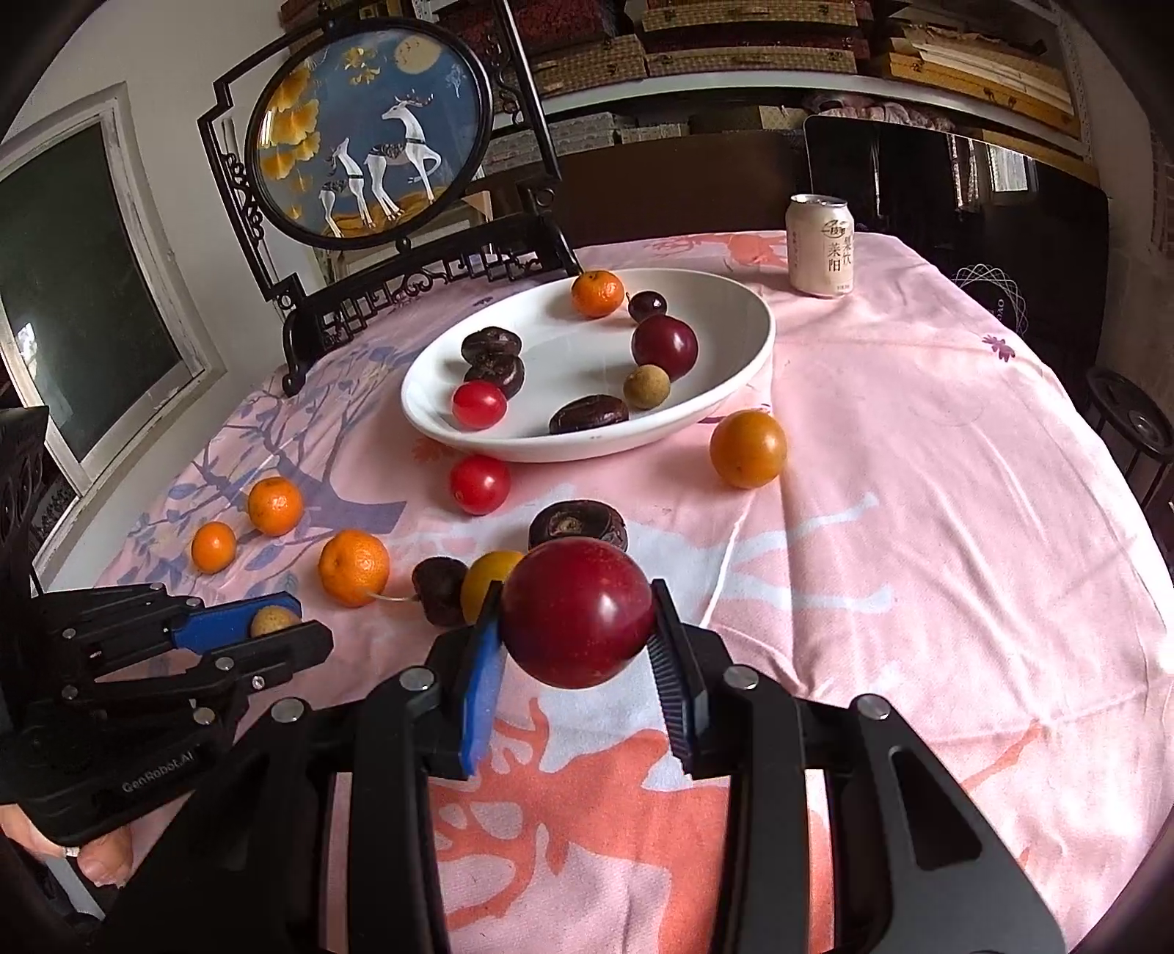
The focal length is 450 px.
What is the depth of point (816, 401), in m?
0.24
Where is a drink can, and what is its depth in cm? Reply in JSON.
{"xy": [821, 245], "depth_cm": 31.2}
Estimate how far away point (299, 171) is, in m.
0.36
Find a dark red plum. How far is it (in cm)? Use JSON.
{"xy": [577, 610], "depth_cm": 9.5}
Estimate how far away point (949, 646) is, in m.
0.12
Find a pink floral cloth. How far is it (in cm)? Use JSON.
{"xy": [917, 514], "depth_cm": 16.4}
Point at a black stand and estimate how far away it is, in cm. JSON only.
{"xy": [370, 132], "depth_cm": 36.3}
